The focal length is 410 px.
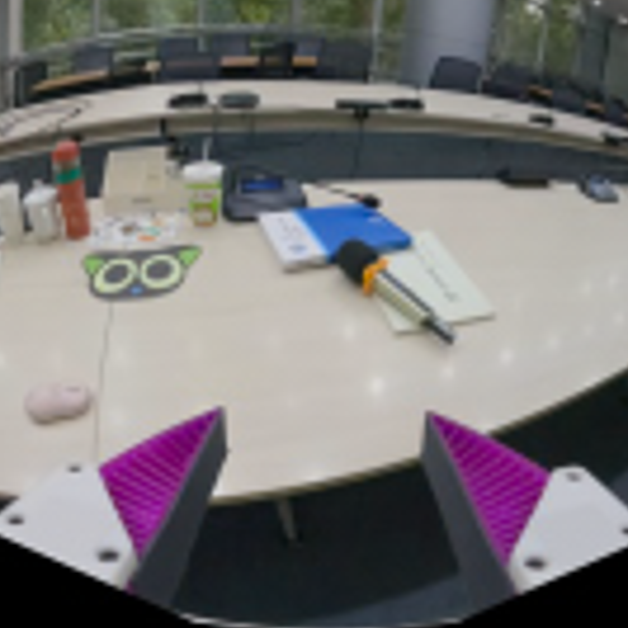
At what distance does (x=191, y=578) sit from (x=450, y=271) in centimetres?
108.1

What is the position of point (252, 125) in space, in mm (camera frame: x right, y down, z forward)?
(-299, -889, 1807)

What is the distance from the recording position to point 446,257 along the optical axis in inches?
33.28

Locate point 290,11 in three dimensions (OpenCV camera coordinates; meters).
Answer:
(-0.354, -4.008, 4.451)

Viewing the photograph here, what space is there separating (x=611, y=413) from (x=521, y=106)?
274.3cm

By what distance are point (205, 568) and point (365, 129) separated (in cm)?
213.1

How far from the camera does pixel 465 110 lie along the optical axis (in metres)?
2.265

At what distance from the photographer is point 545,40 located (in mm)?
5520

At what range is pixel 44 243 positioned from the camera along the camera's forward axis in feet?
2.637

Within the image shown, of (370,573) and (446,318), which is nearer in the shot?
(446,318)

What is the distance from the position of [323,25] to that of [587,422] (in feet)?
18.430

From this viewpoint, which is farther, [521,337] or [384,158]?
[384,158]

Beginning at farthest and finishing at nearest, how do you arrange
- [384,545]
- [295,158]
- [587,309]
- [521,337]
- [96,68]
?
[96,68] > [295,158] > [384,545] > [587,309] > [521,337]

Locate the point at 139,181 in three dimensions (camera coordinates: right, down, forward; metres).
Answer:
(-0.440, -0.318, 0.929)

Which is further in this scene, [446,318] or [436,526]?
[436,526]

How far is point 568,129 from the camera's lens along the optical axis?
2423 millimetres

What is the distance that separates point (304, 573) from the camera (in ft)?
3.348

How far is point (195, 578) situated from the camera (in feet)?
3.183

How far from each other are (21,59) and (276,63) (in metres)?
3.739

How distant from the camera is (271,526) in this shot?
3.732 ft

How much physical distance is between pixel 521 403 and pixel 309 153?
6.220 feet

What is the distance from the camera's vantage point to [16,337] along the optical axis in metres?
0.580

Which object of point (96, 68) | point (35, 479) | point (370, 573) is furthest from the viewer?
point (96, 68)
